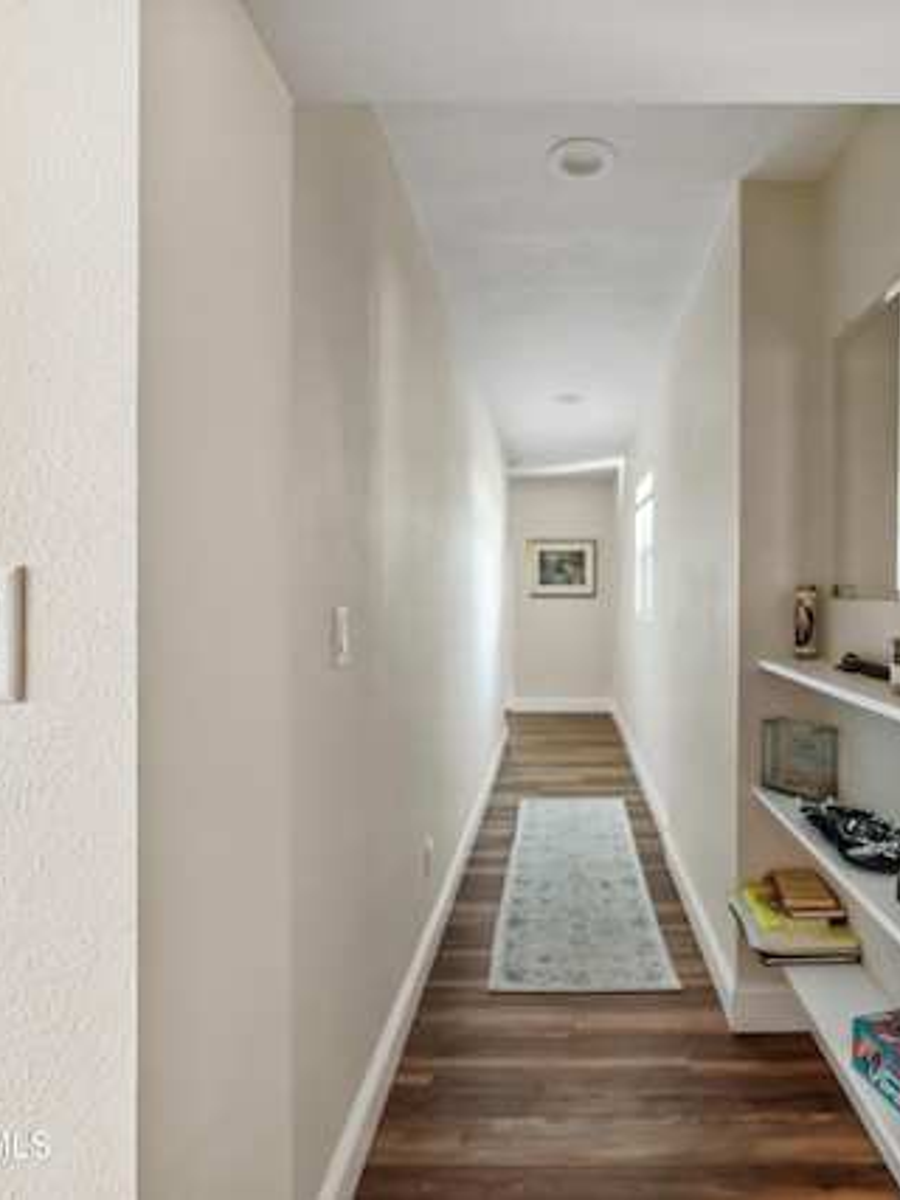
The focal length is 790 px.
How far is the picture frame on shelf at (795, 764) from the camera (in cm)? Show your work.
Opposite edges: (800, 719), (800, 798)
Actual size ~ 22.6 cm
Size in pixels = 798 - 719 = 79 px
Depth = focal length * actual size / size in pixels = 790 * 22.6 / 79 = 226.0 cm
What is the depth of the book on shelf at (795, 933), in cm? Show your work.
Opposite edges: (729, 903), (860, 960)
Actual size ~ 37.7 cm
Size in pixels = sqrt((860 - 729)**2 + (960 - 903)**2) = 143 px
Depth = focal length * actual size / size in pixels = 790 * 37.7 / 143 = 208.3 cm
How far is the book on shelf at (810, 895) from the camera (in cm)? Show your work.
Opposite edges: (766, 874), (846, 921)
Actual size ~ 26.3 cm
Size in pixels = sqrt((846 - 766)**2 + (921 - 874)**2) = 93 px
Depth = focal length * actual size / size in pixels = 790 * 26.3 / 93 = 223.4 cm
